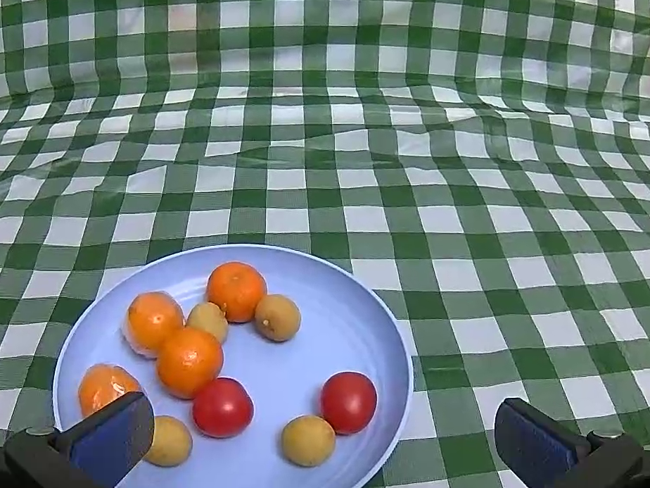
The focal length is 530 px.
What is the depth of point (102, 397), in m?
0.246
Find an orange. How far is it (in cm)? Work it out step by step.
Location: (190, 358)
Edge pixels: (169, 337), (207, 382)
Span in pixels = √((207 - 169)² + (382 - 337)²) = 59 px
Actual span ≈ 3.2 cm
Depth = focal length × actual span / span in pixels = 530 × 3.2 / 59 = 28.7 cm
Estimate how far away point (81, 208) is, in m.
0.404
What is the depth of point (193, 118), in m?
0.510
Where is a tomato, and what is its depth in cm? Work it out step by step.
Location: (347, 393)
Edge pixels: (348, 372), (348, 434)
Span in pixels = 434 - 372 = 62 px
Actual span ≈ 3.2 cm
Depth = focal length × actual span / span in pixels = 530 × 3.2 / 62 = 27.4 cm
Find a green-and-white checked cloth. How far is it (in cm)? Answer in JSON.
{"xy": [495, 59], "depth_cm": 57.6}
